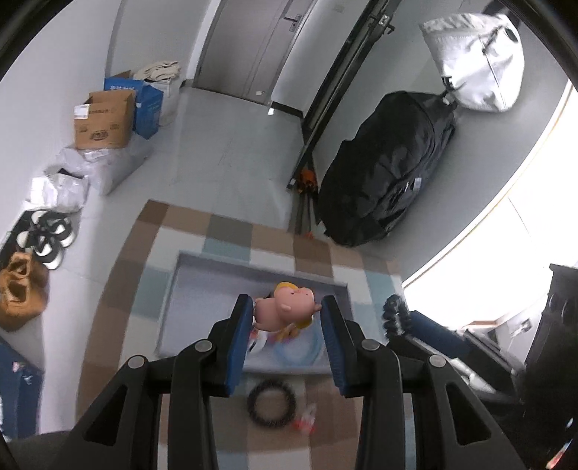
Which is more close to camera, the point at (215, 85) or the point at (341, 355)? Answer: the point at (341, 355)
Which lies at a shorter distance from the camera: the point at (116, 219) or the tray near (196, 290)? Answer: the tray near (196, 290)
Which is farther out, the point at (170, 253) or the point at (279, 306)? Answer: the point at (170, 253)
